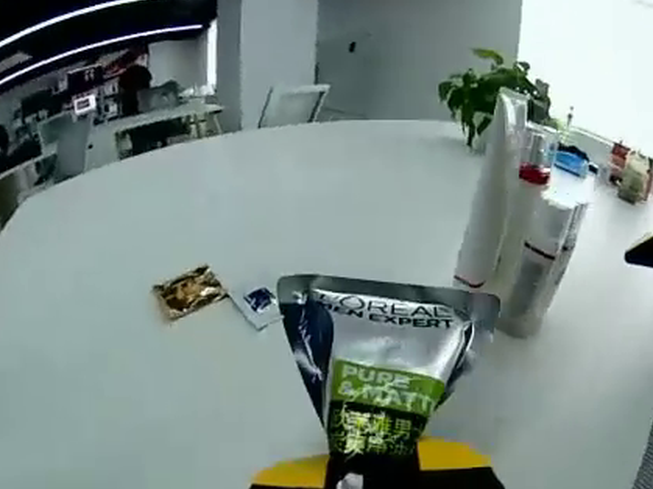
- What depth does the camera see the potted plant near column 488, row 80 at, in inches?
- About 31.6 inches.
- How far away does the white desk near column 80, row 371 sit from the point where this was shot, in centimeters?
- About 20.2 centimeters.
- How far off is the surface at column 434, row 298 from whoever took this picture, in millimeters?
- About 132 millimeters.
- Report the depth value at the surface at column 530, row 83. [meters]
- About 0.790 meters.
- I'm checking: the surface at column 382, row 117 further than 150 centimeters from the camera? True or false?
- True.
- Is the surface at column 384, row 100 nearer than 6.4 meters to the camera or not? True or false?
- True.
